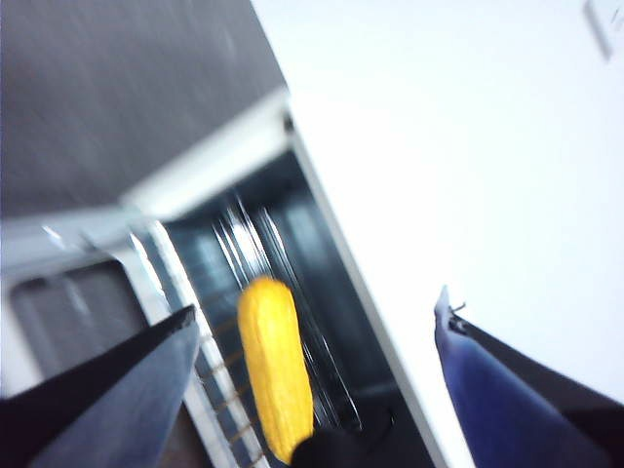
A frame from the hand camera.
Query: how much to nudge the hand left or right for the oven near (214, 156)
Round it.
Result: 7 cm left
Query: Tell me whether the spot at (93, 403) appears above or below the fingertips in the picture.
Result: below
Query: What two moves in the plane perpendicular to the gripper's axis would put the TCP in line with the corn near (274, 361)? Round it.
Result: 3 cm left, then 13 cm down
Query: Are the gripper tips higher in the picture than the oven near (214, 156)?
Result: no
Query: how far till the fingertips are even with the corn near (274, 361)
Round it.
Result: 14 cm
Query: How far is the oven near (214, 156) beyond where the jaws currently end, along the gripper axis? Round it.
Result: 20 cm
